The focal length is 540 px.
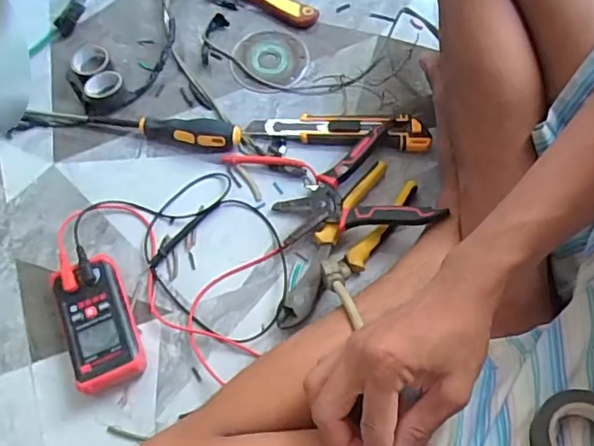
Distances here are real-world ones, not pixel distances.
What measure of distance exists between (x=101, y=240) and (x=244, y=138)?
7.25 inches

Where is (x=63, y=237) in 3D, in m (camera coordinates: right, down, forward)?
(-0.228, 0.015, 0.540)

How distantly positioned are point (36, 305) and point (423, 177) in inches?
16.16

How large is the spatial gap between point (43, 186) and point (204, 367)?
0.27 meters

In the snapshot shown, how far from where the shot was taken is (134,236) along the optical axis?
1.842 ft

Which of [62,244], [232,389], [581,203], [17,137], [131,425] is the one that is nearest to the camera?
[581,203]

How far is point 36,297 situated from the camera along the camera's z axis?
0.54 m

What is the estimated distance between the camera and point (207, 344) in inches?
20.01

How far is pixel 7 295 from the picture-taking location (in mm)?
545

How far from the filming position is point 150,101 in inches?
24.60

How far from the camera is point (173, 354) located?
513 mm

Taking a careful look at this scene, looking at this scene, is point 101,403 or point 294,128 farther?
point 294,128

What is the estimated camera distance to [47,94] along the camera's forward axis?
2.042 feet

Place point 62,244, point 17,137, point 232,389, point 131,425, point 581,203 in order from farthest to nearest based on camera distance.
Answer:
point 17,137
point 62,244
point 131,425
point 232,389
point 581,203

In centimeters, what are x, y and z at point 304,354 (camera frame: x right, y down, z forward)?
(0.6, 9.9, 40.3)

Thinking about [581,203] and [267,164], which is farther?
[267,164]

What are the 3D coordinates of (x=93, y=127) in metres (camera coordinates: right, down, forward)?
(-0.226, -0.106, 0.611)

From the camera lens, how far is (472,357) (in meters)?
0.32

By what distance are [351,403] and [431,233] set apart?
8.50 inches

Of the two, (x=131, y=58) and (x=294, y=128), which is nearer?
(x=294, y=128)

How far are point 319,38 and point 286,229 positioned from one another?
0.25m

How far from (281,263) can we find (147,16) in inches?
14.40

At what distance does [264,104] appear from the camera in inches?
24.52
